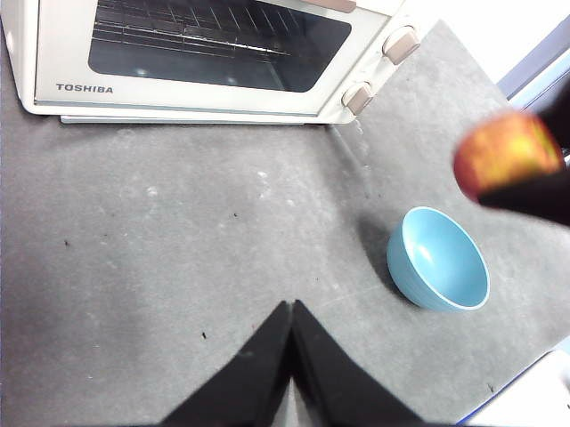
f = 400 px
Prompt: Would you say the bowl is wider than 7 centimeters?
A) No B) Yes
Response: B) Yes

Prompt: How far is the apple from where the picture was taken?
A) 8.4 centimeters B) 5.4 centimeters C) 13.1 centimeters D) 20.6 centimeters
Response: D) 20.6 centimeters

